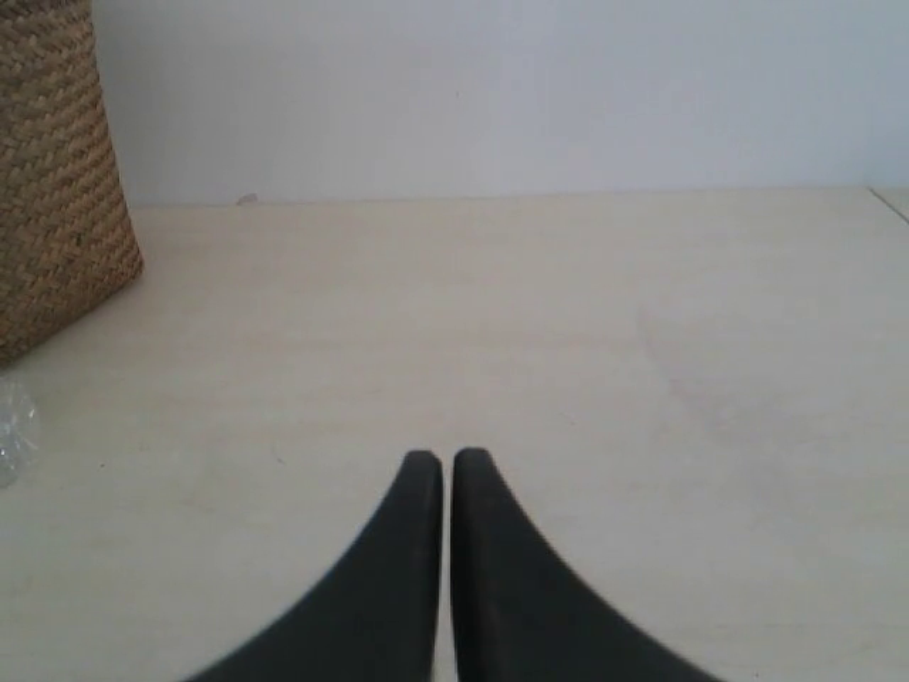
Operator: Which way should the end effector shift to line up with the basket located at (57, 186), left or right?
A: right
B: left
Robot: B: left
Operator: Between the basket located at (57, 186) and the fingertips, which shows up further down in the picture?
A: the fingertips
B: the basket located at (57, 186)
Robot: A: the fingertips
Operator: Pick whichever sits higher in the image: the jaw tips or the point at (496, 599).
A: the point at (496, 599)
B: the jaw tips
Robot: B: the jaw tips
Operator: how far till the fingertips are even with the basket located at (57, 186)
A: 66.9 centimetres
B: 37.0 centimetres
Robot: B: 37.0 centimetres
